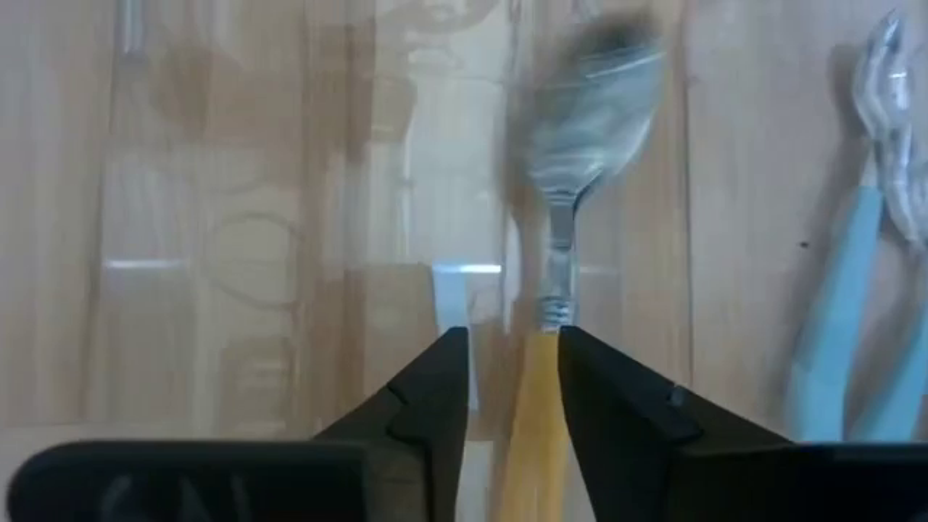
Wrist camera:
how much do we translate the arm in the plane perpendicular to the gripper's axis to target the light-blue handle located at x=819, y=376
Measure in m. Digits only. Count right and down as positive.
[0.103, 0.031]
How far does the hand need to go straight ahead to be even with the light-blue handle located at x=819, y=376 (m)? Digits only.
0.032
